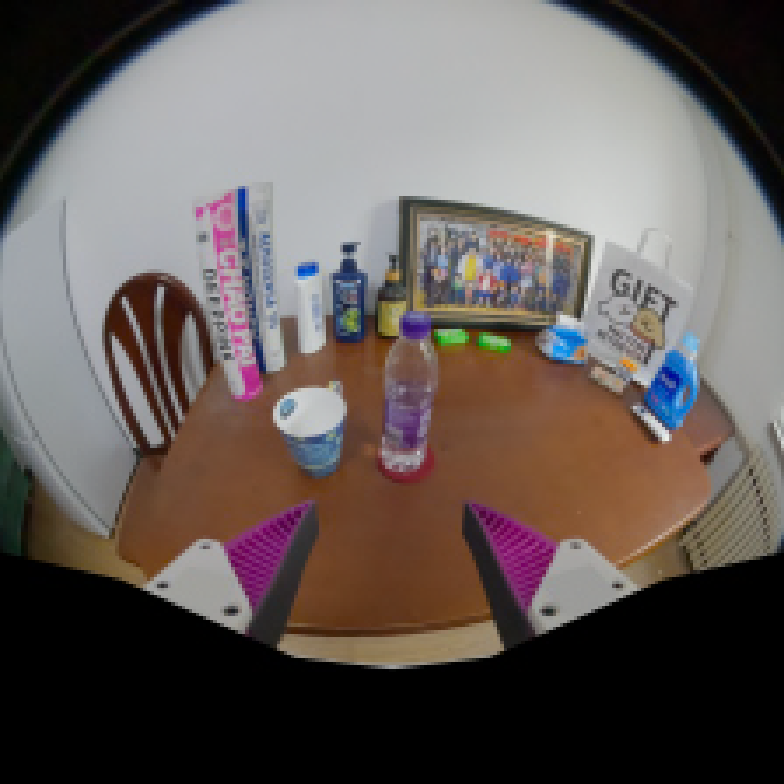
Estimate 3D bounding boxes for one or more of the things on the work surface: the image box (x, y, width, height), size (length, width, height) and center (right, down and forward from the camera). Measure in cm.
1. blue white mug: [273, 385, 73, 95], [9.5, 9.1, 10.8], [-11.1, 6.5, 40.8] cm

